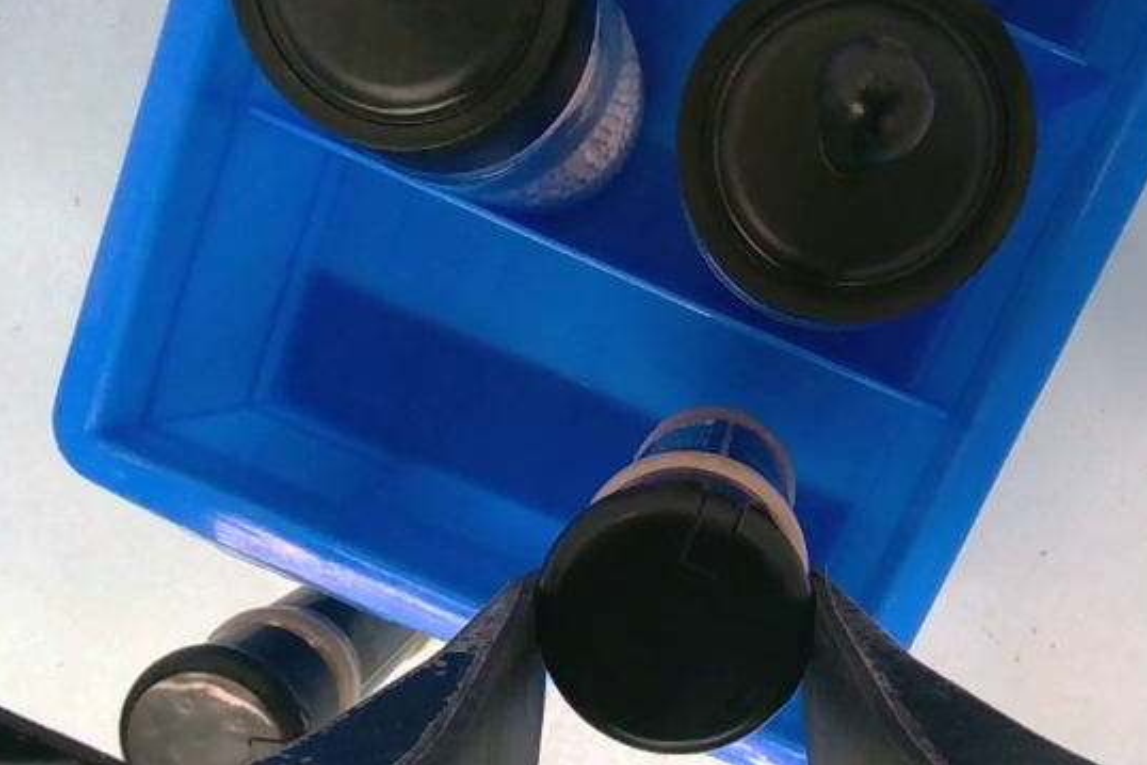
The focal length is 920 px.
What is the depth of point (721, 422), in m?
0.207
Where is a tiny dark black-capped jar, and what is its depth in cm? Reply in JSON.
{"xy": [474, 77], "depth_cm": 15.9}
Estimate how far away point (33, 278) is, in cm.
28.9
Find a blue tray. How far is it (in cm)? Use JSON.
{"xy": [380, 361], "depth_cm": 28.0}
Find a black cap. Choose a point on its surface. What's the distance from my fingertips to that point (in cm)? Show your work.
Where the fingertips would meet: at (675, 599), depth ≈ 14.9 cm
Black cap: at (855, 122), depth ≈ 12.1 cm
Ahead = object depth - fingertip depth = 12.1 - 14.9 = -2.8 cm
Right of the fingertips ≈ 2.4 cm
Down from the fingertips ≈ -6.6 cm
Total distance = sqrt(ahead^2 + right^2 + down^2) = sqrt((-2.8)^2 + 2.4^2 + (-6.6)^2) = 7.6 cm
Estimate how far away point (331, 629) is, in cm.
22.9
